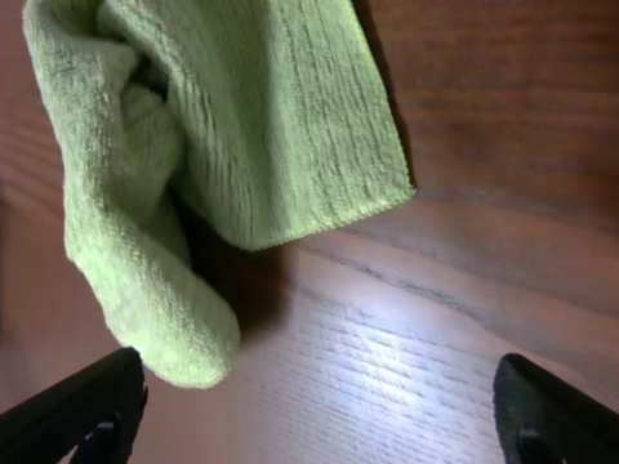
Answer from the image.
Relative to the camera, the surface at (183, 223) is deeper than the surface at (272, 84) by 4.1 centimeters.
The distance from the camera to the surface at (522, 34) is 12.8 centimeters.
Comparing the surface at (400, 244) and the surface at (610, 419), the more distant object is the surface at (400, 244).
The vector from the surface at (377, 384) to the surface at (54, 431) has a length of 13.2 centimeters.
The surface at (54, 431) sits 6.6 centimeters from the camera.
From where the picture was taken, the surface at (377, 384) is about 17.4 centimeters away.
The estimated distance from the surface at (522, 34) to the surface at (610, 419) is 11.3 centimeters.
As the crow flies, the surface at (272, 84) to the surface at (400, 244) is 8.6 centimeters.
